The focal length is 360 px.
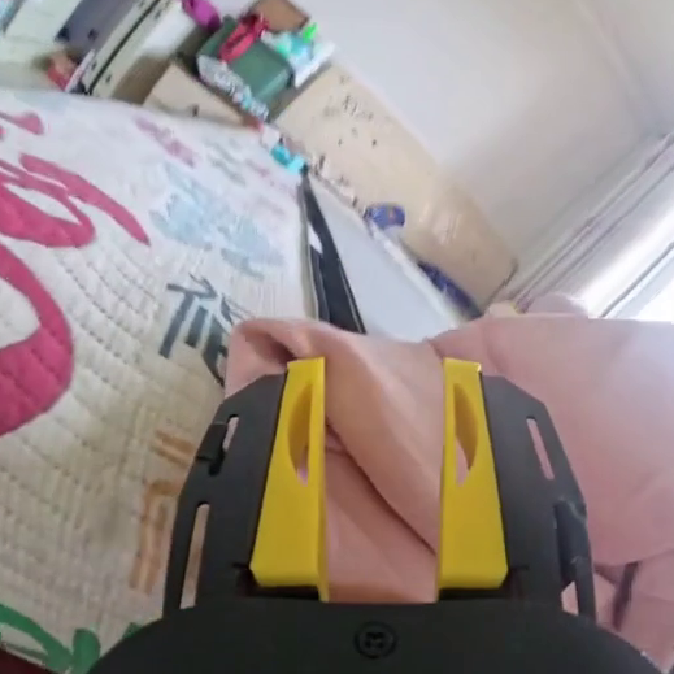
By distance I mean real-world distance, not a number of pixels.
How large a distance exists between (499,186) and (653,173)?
4.287 ft

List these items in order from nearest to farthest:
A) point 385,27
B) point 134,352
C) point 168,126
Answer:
1. point 134,352
2. point 168,126
3. point 385,27

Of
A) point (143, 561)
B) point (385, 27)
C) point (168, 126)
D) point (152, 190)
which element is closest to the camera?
point (143, 561)

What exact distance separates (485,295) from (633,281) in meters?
1.265

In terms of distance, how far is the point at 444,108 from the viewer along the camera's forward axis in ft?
7.646

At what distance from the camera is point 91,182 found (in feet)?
0.677

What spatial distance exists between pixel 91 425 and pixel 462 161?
298.2 cm

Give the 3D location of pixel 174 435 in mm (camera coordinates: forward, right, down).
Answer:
(156, -75, 44)

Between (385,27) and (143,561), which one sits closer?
(143,561)

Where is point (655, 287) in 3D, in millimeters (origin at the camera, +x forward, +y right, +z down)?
(1995, 2285, -395)

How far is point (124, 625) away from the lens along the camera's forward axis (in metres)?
0.107

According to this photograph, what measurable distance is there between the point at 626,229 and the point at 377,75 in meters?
2.098

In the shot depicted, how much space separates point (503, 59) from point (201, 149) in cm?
276.1

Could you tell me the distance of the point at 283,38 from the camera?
1792 mm

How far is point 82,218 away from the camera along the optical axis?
17.7 cm

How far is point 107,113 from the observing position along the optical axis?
12.78 inches

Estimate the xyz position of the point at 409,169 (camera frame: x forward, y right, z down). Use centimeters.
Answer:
(249.9, 50.8, -123.6)

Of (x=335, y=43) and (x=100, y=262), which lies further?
(x=335, y=43)

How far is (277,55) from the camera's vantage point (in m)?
1.802

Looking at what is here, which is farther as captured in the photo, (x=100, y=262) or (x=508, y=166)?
(x=508, y=166)

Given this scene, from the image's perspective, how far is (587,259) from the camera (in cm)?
222.5

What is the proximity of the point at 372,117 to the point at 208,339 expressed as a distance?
2.632m

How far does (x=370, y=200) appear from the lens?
250.5 centimetres
